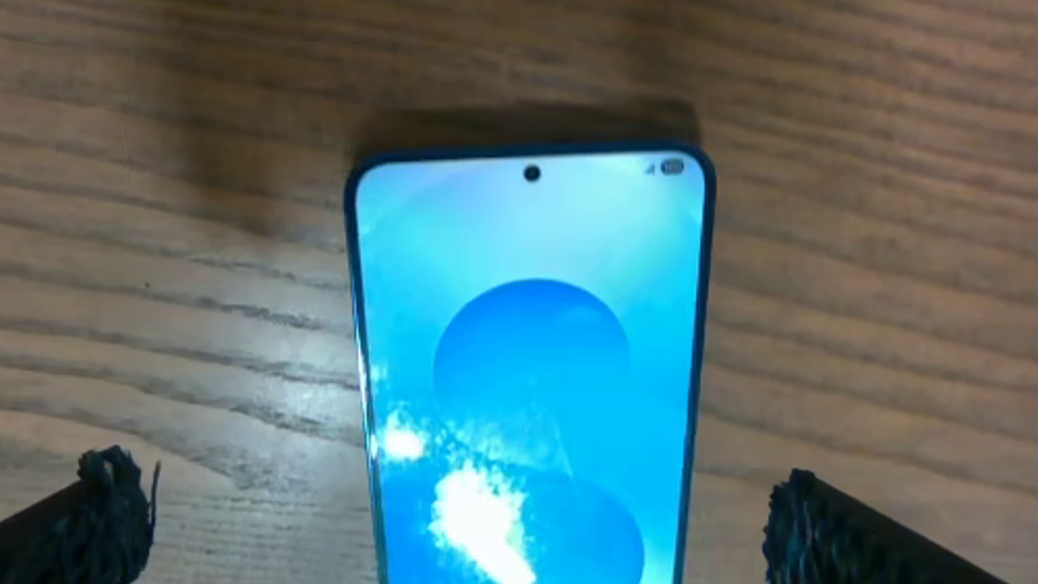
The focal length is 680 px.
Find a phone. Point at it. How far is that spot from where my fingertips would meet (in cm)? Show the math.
Where the fingertips would meet: at (449, 516), depth ≈ 9.5 cm
Phone: at (531, 247), depth ≈ 13.6 cm
Ahead = object depth - fingertip depth = 13.6 - 9.5 = 4.1 cm
Right of the fingertips ≈ 1.6 cm
Down from the fingertips ≈ -4.0 cm
Total distance = √(ahead² + right² + down²) = √(4.1² + 1.6² + (-4.0)²) = 5.9 cm
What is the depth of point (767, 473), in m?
0.171
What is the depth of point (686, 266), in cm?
13.9
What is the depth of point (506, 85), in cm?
13.8
